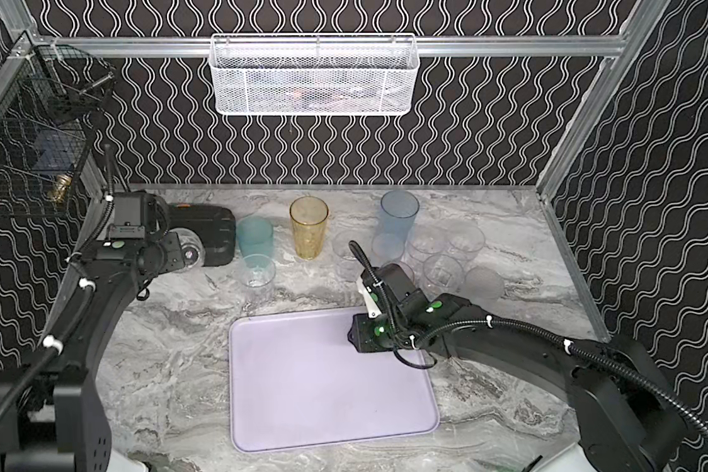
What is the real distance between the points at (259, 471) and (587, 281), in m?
0.852
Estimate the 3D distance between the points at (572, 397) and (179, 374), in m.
0.684
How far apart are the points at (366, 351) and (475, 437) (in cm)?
27.3
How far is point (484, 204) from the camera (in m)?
1.198
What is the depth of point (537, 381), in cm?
52.3
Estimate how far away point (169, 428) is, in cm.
85.3
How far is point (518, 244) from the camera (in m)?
1.124
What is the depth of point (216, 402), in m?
0.880
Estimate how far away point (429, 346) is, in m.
0.640
